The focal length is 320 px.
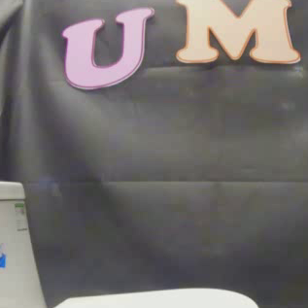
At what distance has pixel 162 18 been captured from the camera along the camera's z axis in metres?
0.93

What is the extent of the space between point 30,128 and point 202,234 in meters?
0.65

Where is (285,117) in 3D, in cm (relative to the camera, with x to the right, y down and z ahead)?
(34.4, -12.8, 81.5)

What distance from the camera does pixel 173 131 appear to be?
0.88m

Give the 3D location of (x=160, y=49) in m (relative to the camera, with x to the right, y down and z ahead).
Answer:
(0.002, -0.362, 0.921)

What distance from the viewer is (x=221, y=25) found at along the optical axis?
2.910ft

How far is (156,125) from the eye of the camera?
0.90m

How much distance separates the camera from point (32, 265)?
647 millimetres

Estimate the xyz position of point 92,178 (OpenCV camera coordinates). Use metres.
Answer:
(-0.176, 0.072, 0.903)

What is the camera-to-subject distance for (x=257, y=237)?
2.485 ft

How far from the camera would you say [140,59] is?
93.7 cm

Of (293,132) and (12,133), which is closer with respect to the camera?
(293,132)

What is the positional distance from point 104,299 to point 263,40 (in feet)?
2.85

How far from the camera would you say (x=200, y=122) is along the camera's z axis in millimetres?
868

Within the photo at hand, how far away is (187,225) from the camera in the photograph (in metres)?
0.81

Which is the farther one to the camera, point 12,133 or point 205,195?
point 12,133

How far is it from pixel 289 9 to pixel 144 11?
0.45 metres

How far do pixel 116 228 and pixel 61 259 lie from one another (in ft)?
0.70

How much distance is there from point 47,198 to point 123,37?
23.74 inches

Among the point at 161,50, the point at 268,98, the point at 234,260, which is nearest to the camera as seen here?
the point at 234,260

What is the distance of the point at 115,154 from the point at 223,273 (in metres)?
0.48

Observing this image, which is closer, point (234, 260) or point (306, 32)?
point (234, 260)

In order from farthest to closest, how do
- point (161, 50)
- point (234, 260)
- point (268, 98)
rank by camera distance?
point (161, 50) → point (268, 98) → point (234, 260)
